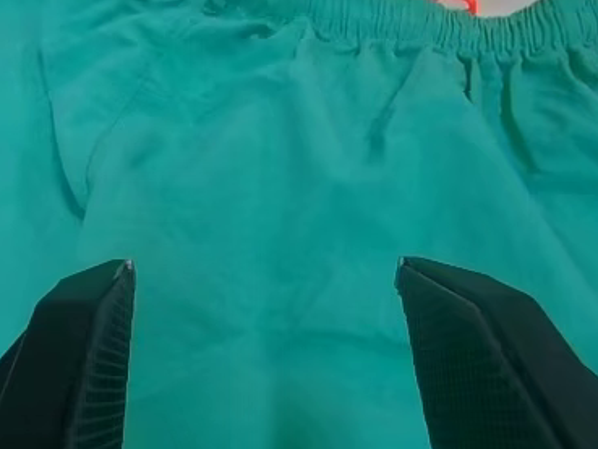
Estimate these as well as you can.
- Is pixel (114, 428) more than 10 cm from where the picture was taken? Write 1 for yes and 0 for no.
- 0
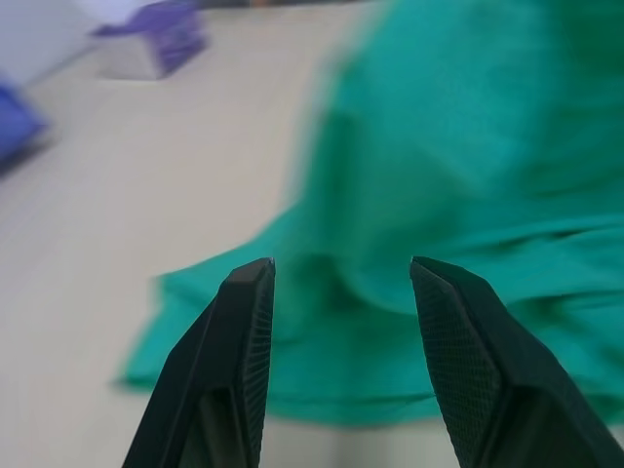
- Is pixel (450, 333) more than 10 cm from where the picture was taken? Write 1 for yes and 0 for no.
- 0
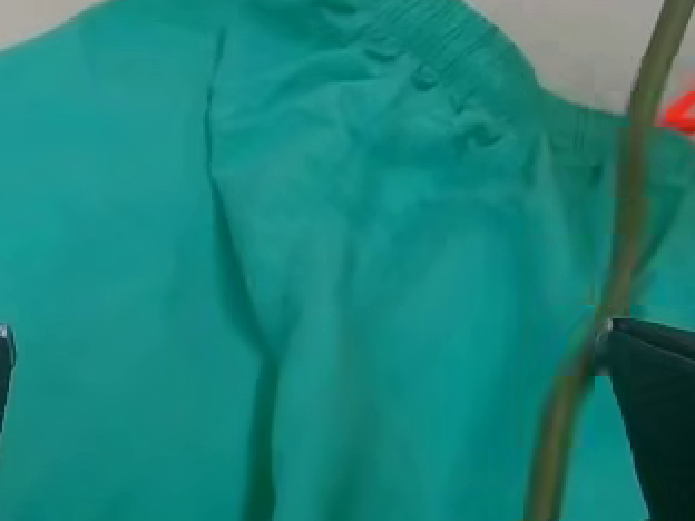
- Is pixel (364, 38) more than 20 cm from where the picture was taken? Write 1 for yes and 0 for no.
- 1
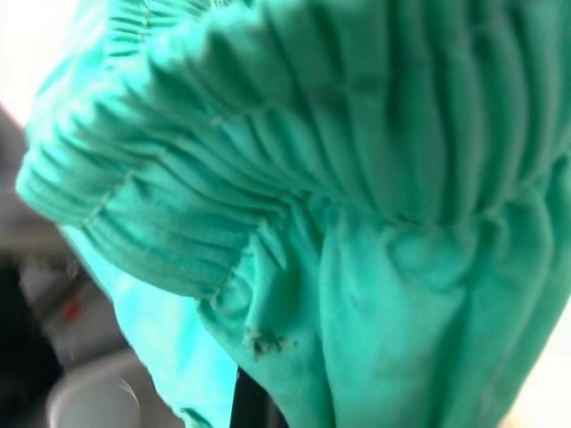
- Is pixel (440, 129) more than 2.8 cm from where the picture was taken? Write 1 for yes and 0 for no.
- 1
